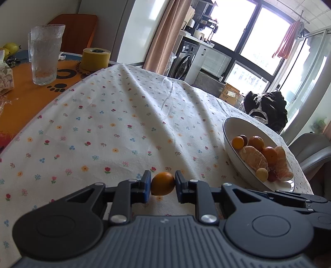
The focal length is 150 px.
**Question:** In this picture, how far from the camera is the small orange kumquat seen at (x=162, y=183)?
**Answer:** Approx. 13.2 centimetres

**Question:** The flowered tablecloth seen at (x=116, y=128) closer than 10 centimetres to the lens? (Y/N)
**Answer:** N

**Question:** I want the one farther from the camera, pixel (x=98, y=86) or pixel (x=140, y=10).
**Answer:** Pixel (x=140, y=10)

